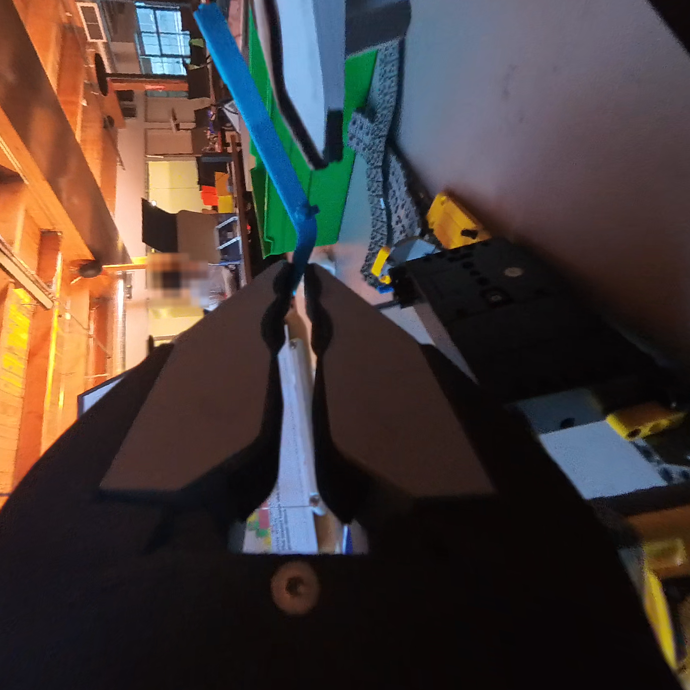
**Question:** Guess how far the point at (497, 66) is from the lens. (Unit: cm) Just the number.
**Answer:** 22.2

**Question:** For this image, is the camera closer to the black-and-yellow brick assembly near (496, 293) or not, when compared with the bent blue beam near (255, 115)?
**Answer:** No

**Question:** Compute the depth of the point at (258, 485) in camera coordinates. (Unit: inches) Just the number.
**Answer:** 2.9

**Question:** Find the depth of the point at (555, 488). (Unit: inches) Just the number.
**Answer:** 2.8

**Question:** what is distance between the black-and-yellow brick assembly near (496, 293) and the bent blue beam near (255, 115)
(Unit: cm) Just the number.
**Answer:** 13.1

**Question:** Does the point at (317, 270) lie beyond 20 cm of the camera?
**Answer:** No

